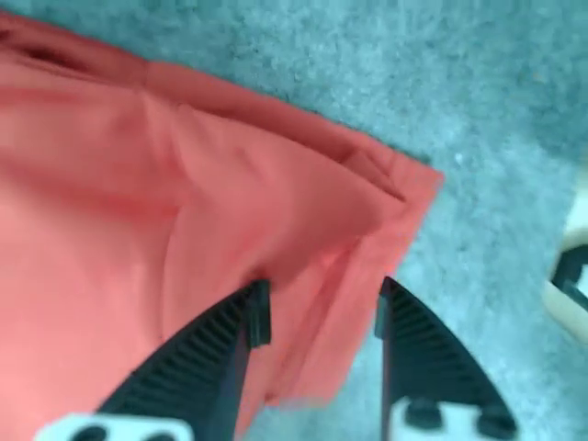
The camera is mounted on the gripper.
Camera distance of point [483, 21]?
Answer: 12.6 cm.
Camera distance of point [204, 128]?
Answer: 11.8 cm.
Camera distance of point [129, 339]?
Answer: 14.9 cm.
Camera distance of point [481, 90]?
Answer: 13.2 cm.
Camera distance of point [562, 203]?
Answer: 14.2 cm.
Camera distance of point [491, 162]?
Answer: 13.9 cm.
